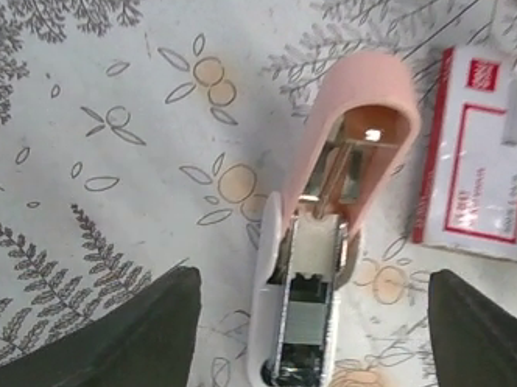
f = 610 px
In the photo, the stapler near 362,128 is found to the right of the gripper.
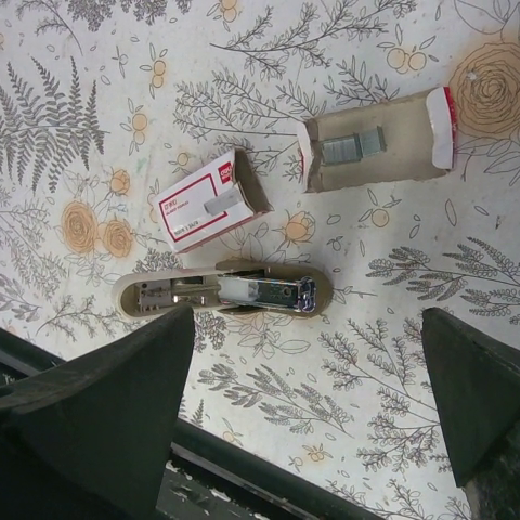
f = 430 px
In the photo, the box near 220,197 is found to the left of the gripper.
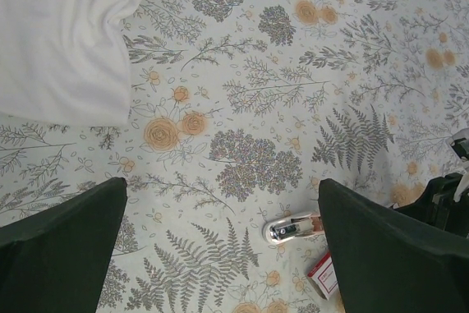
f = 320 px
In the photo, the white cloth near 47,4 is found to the left of the gripper.
